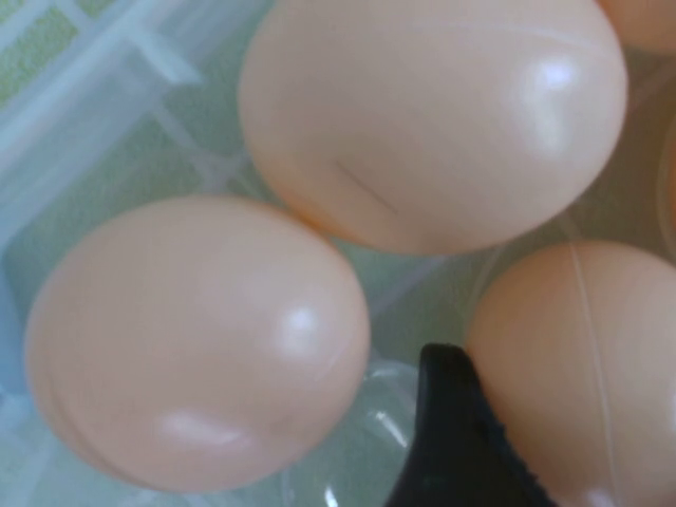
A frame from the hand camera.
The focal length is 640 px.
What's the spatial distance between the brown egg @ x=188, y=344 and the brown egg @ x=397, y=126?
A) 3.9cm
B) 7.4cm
A)
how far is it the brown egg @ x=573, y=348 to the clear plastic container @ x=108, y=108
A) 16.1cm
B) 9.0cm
B)
